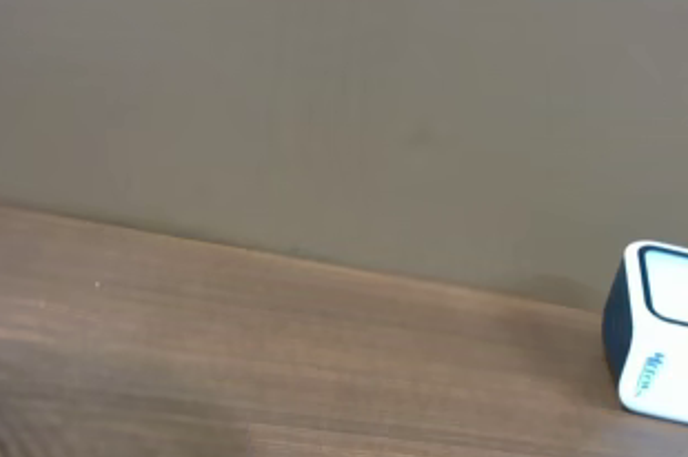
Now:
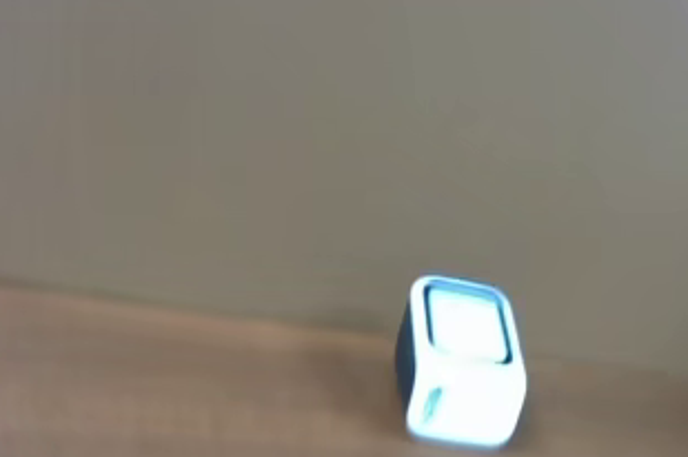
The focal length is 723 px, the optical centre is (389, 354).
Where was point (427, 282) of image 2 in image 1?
[641, 246]
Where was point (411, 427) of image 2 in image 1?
[623, 398]
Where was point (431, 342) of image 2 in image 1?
[649, 307]
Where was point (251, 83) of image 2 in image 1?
[464, 31]
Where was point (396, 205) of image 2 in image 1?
[608, 164]
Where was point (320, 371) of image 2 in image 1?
[519, 337]
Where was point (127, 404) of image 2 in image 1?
[327, 353]
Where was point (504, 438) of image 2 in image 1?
out of view
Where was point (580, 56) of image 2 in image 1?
out of view
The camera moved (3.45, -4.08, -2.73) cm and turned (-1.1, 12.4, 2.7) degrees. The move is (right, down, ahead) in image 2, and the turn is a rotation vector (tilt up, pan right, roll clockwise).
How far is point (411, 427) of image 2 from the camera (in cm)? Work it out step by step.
Match in image 1: (623, 398)
Lens distortion: small
Corrected for the turn = (623, 398) rotated by (1.1, -12.4, -2.7) degrees = (460, 375)
Shift in y = 375 - 427 = -52 px
Pixels from centre = 375 - 354 = 21 px
Depth = (focal length * move down - pixels from centre * move ahead) / shift = (723 * (-4.08) - 21 * (-2.73)) / (-52) = (-2949.84 - (-57.33)) / (-52) = -2892.51 / (-52) = 55.6 cm
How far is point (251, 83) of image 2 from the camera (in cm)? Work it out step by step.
Match in image 1: (464, 31)
Lens distortion: small
Corrected for the turn = (464, 31) rotated by (1.1, -12.4, -2.7) degrees = (291, 14)
Shift in y = 14 - 83 = -69 px
Pixels from centre = 14 - 354 = -340 px
Depth = (focal length * move down - pixels from centre * move ahead) / shift = (723 * (-4.08) - (-340) * (-2.73)) / (-69) = (-2949.84 - 928.2) / (-69) = -3878.04 / (-69) = 56.2 cm
